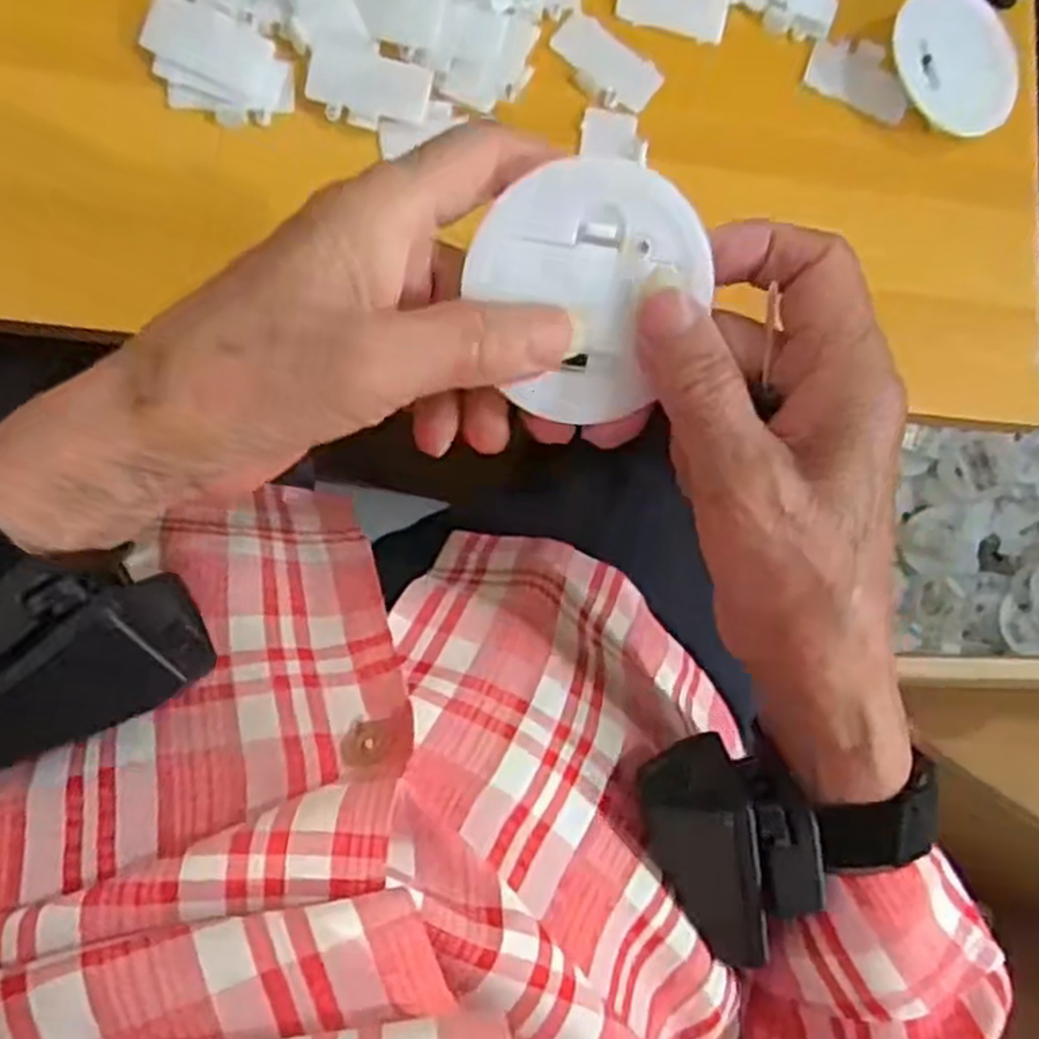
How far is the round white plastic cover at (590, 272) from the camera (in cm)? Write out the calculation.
Endpoints: (586, 155), (586, 426)
Physical span ≈ 7.3 cm
Span in the image = 426 - 155 = 271 px
Focal length ≈ 880 px
Depth = focal length · physical span / span in the image = 880 · 7.3 / 271 = 23.7 cm
